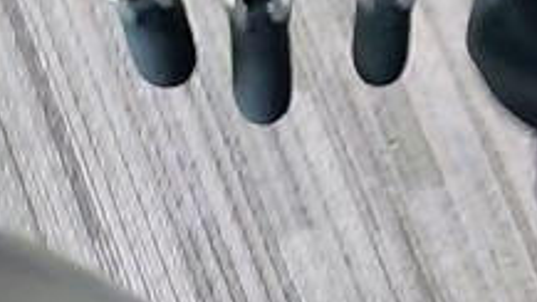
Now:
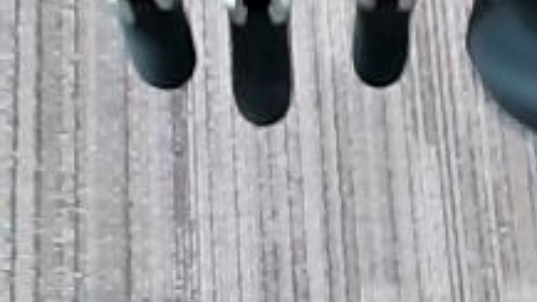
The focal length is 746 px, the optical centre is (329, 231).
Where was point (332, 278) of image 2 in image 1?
[250, 241]
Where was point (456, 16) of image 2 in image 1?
out of view
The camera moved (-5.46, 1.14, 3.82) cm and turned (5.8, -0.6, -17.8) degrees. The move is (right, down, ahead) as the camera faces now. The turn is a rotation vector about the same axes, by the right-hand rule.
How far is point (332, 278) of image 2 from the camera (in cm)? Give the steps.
In image 1: (250, 241)
Lens distortion: small
Corrected for the turn = (250, 241) rotated by (-5.8, 0.6, 17.8) degrees = (246, 292)
Shift in x = 246 - 332 = -86 px
Pixels from centre = 246 - 329 = -83 px
Depth = (focal length * move right - pixels from centre * move ahead) / shift = (746 * (-5.46) - (-83) * 3.82) / (-86) = (-4073.16 - (-317.06)) / (-86) = -3756.1 / (-86) = 43.7 cm
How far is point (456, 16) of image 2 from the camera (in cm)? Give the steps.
In image 1: out of view, so can't triangulate
Estimated depth ~ 52.0 cm
